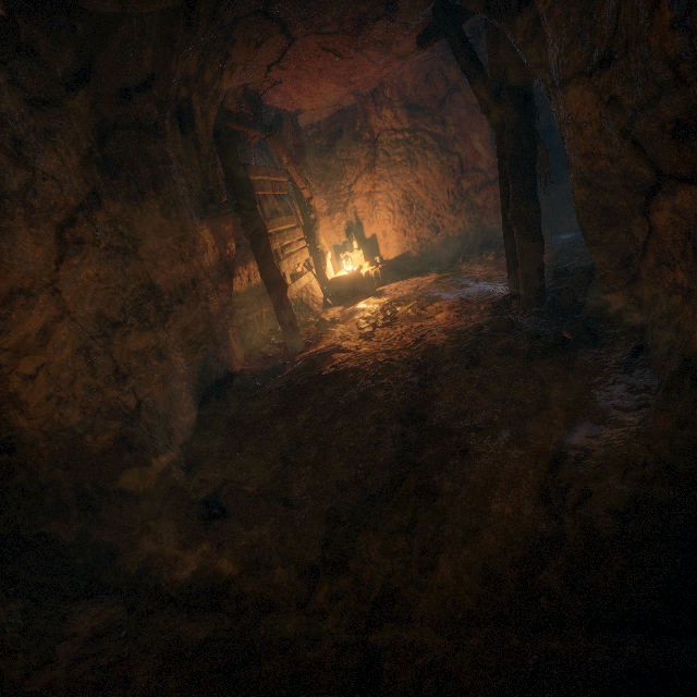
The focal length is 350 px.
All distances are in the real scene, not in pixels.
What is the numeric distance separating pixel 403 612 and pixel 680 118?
370cm

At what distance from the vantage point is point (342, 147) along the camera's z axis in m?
9.70

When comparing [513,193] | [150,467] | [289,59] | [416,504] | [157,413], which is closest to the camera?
[416,504]

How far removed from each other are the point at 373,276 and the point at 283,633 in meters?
8.02

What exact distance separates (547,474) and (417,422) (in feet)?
4.29

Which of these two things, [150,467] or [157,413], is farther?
[157,413]

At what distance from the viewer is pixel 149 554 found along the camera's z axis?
2.83 meters

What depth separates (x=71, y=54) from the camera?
344 centimetres

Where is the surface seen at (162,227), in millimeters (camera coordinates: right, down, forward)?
(-2479, -1621, 4652)

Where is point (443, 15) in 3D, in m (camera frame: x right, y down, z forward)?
(1.30, -4.54, 4.76)

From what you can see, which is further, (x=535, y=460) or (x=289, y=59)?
(x=289, y=59)

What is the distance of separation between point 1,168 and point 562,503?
16.2 feet

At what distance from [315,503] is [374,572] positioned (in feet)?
2.50

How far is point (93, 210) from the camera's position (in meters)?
3.75

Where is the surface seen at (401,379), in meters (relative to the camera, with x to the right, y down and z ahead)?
(0.67, 0.39, 4.40)

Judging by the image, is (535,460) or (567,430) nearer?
(535,460)

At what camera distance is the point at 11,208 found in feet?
9.51

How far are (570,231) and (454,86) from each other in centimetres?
484

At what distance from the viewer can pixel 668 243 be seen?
9.66 feet

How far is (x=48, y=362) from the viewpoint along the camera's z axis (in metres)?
2.92

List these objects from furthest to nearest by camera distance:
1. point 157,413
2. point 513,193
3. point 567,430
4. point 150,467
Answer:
point 513,193
point 157,413
point 150,467
point 567,430

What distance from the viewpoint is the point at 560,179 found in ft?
28.6

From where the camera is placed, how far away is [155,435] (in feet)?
12.2
